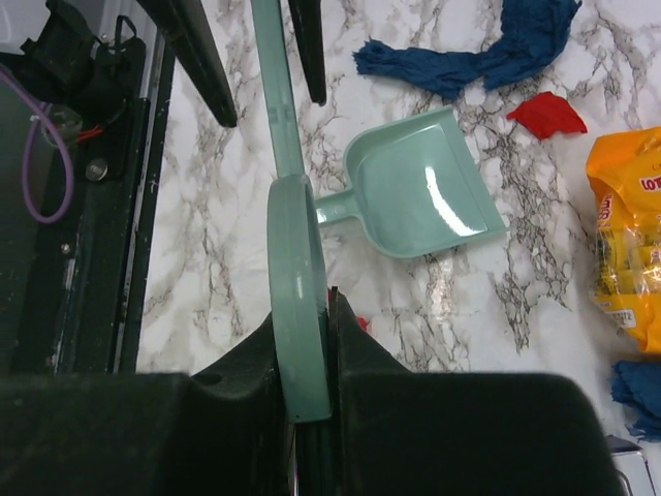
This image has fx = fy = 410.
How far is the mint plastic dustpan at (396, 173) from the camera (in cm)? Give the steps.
Real size ≈ 13.3 cm
Edges: (382, 126), (420, 254)
Size in pixels = √((420 − 382)² + (254 − 126)²) = 134 px
Distance from the camera = focal length × real size ÷ size in pixels = 410 × 13.3 ÷ 134 = 40.7 cm
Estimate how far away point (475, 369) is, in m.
0.354
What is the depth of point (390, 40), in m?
0.455
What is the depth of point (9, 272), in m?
0.486
